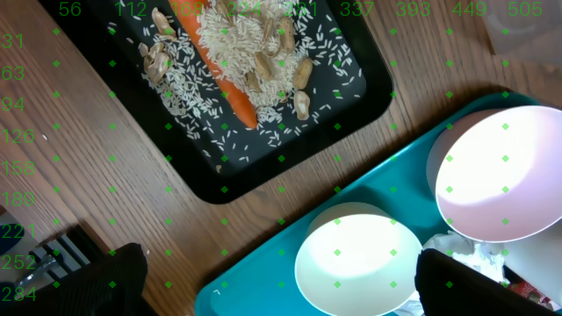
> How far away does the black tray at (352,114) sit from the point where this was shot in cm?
25.6 centimetres
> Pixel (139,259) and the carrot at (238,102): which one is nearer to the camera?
Pixel (139,259)
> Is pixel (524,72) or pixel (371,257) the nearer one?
Pixel (524,72)
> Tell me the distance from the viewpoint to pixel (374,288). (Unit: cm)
29.5 centimetres
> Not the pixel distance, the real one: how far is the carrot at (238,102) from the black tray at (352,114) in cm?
10.1 centimetres
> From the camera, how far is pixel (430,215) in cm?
29.4 centimetres
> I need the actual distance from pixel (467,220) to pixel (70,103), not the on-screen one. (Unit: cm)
38.5 centimetres
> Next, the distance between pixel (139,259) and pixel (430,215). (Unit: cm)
28.6 centimetres
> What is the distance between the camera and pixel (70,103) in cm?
26.5 centimetres
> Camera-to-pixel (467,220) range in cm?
26.1 centimetres
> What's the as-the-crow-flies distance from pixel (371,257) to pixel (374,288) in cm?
3.0 centimetres
